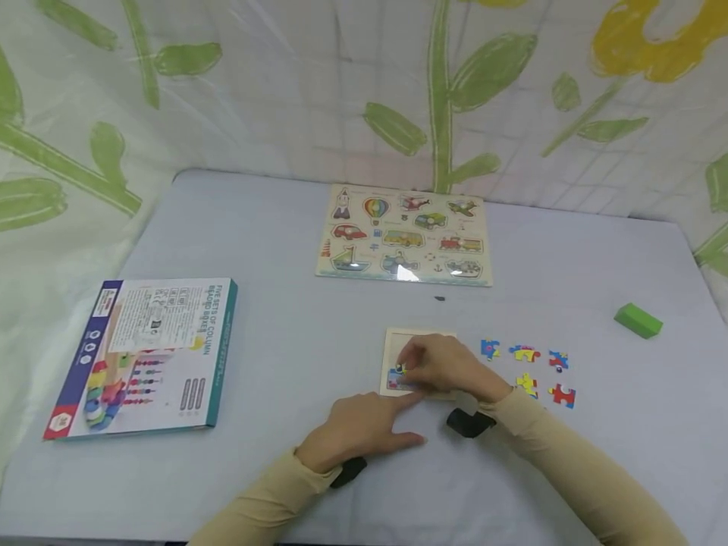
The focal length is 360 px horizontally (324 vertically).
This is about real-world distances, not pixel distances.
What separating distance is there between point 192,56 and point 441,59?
32.6cm

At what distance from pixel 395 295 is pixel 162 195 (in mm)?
449

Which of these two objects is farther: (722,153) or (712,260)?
(712,260)

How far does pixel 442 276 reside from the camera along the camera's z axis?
59.4 centimetres

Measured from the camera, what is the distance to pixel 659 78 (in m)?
0.425

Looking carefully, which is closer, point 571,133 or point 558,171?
point 571,133

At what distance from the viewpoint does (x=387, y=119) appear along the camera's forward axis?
540 mm

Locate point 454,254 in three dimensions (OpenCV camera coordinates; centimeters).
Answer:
(15.9, -3.6, 61.6)

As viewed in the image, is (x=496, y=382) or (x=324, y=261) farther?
(x=324, y=261)

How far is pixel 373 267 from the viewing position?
0.600 m

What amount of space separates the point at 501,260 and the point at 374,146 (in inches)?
12.11

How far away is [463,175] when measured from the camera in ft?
2.057

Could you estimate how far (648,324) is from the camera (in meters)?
0.522

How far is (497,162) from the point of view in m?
0.588

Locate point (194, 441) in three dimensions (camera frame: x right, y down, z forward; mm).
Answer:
(-193, 216, 447)

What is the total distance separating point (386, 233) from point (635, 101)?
42.7 cm

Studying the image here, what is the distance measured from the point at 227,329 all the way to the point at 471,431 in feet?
1.170

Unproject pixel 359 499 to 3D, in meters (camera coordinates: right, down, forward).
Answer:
(-0.004, 0.301, 0.435)

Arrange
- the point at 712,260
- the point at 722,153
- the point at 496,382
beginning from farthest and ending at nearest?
1. the point at 712,260
2. the point at 722,153
3. the point at 496,382

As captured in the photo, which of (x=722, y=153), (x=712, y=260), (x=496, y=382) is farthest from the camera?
(x=712, y=260)

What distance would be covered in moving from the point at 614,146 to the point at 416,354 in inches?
18.97

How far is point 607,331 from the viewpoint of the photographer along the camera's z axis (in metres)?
0.546

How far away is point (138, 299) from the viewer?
1.749 feet
